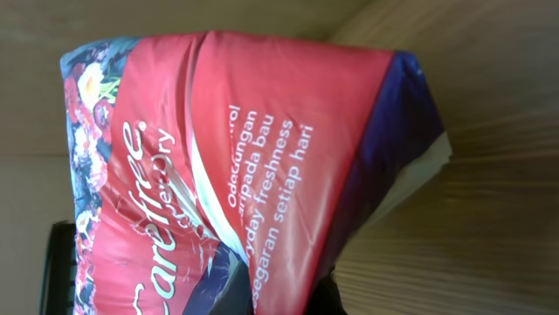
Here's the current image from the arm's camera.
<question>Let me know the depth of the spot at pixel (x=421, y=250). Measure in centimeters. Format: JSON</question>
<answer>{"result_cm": 19.4}</answer>
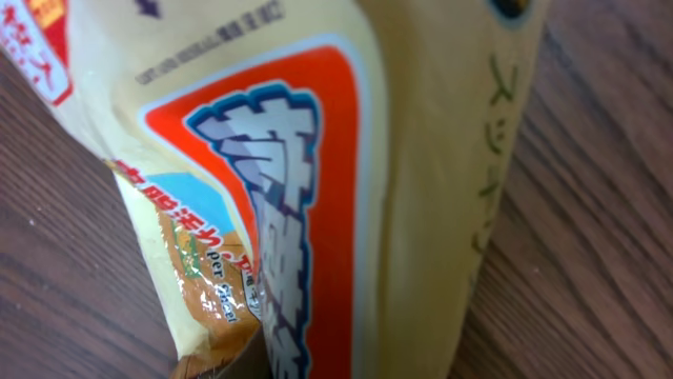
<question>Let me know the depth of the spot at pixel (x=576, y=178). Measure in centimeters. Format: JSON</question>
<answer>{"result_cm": 9.1}</answer>
